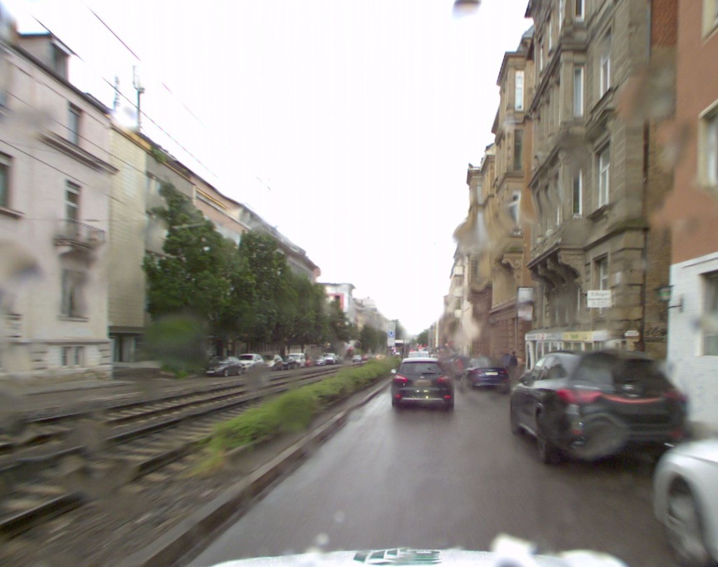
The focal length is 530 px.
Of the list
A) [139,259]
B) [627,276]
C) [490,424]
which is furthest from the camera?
[139,259]

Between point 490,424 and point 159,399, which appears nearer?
point 490,424

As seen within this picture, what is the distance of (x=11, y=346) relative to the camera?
22.8m

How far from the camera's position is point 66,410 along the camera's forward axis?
12987 millimetres

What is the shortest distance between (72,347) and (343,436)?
22004 millimetres

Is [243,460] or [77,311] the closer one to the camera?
[243,460]

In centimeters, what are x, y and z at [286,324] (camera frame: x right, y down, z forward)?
(-812, 494, 6124)

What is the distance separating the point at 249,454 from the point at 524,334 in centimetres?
2536

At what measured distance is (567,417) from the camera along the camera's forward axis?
650 centimetres

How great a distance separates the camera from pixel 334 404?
13.2 m

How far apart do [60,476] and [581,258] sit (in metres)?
16.9

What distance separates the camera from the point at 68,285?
2691 centimetres

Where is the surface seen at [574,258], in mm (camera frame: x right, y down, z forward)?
(7675, -825, 18413)

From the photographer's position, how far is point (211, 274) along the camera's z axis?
3721cm

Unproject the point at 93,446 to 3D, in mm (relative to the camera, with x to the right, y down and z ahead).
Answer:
(-4252, 2626, 8488)

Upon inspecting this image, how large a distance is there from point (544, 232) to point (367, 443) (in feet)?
52.6

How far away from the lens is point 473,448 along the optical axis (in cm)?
781

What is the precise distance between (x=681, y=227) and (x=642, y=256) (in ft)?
11.0

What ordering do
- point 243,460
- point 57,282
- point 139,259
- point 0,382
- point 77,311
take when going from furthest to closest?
point 139,259, point 77,311, point 57,282, point 0,382, point 243,460

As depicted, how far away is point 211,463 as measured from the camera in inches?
255

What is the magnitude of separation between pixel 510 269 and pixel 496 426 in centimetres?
2441

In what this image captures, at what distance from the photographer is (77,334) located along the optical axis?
88.4 feet
